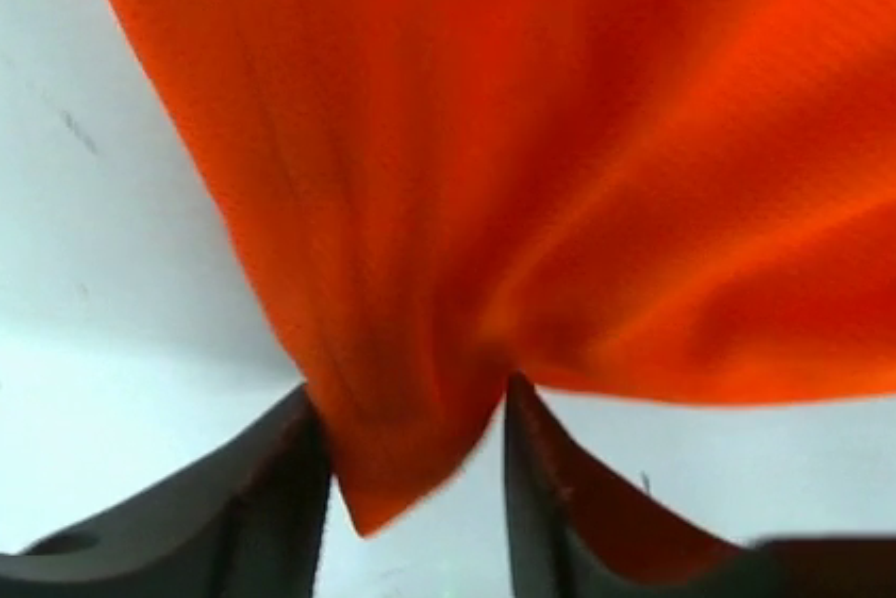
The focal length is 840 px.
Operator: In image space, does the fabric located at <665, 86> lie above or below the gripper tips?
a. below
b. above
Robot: b.
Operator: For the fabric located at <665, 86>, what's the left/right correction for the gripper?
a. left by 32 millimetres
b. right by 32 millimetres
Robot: b.
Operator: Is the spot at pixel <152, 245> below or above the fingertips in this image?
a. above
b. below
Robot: a.
